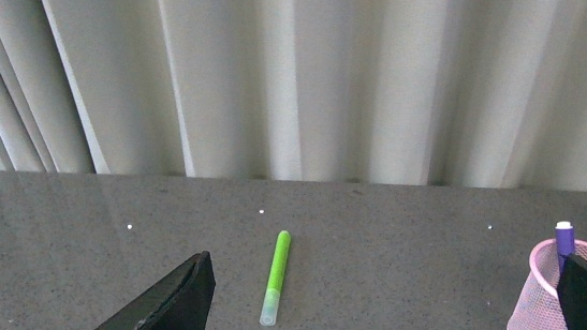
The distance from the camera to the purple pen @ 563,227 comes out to 0.392 m.
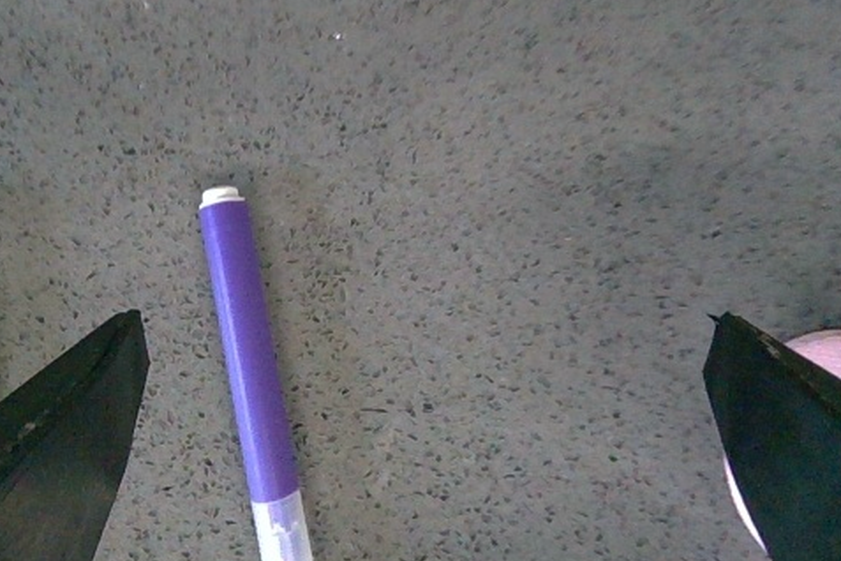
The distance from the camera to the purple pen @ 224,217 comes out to 0.223 m.
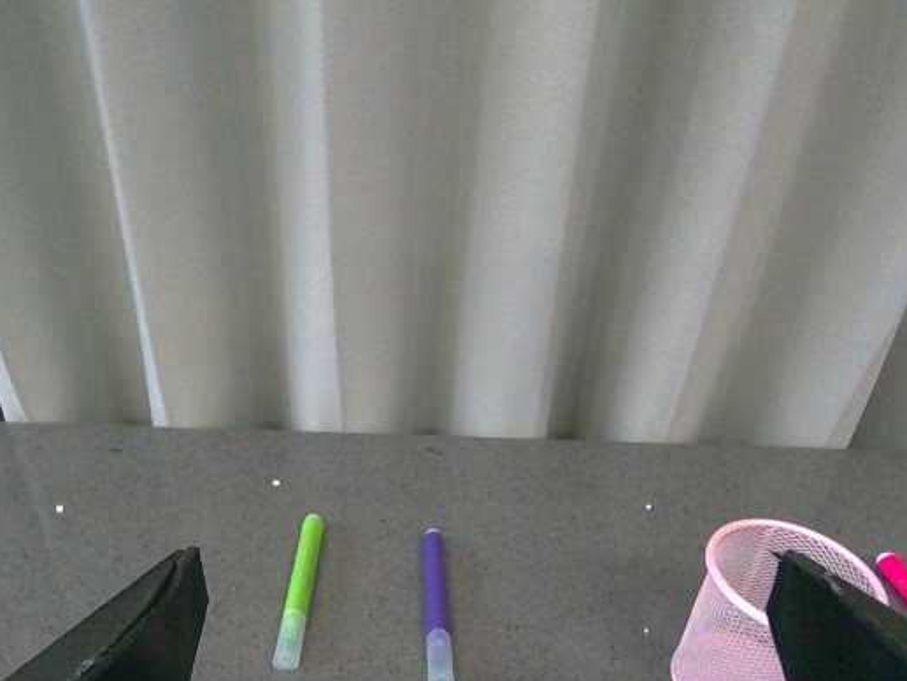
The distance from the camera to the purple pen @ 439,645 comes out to 0.430 m.
